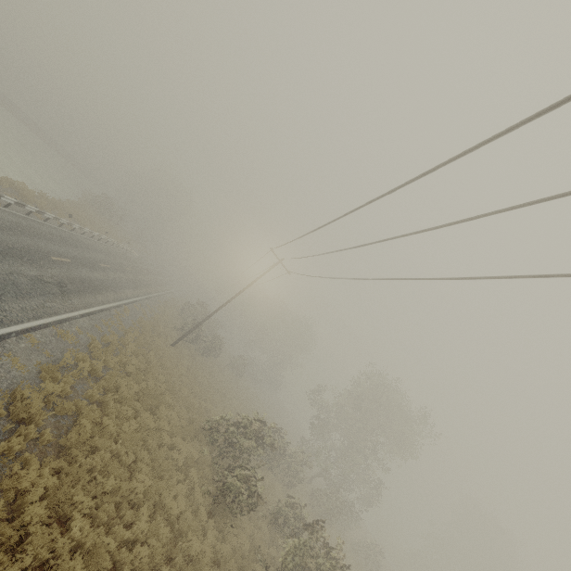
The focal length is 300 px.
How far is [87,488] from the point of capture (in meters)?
7.95

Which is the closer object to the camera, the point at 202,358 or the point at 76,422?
the point at 76,422

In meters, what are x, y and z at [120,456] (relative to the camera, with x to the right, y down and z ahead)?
(-5.51, 5.73, 9.84)

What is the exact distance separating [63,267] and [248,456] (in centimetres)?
1475

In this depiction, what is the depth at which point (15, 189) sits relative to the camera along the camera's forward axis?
20.6m

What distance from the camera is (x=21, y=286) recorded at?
11.9m

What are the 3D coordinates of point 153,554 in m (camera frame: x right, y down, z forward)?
(-3.59, 7.31, 7.97)

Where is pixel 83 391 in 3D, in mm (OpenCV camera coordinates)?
(-7471, 3941, 10883)

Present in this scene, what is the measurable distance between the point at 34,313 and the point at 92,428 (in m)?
5.23

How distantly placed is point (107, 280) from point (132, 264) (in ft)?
45.8

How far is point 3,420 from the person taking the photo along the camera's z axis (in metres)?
7.36

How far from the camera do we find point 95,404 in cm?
1054

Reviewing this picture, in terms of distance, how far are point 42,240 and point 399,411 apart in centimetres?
3328

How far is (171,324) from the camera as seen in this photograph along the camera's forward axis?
1149 inches

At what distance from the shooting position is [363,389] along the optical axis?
97.6 feet

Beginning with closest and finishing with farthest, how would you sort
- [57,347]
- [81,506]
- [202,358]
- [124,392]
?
[81,506] < [57,347] < [124,392] < [202,358]

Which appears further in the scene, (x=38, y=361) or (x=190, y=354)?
(x=190, y=354)

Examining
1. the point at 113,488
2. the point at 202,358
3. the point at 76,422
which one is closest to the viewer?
the point at 113,488

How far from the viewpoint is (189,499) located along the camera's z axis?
1165cm

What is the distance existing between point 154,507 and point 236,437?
559 centimetres
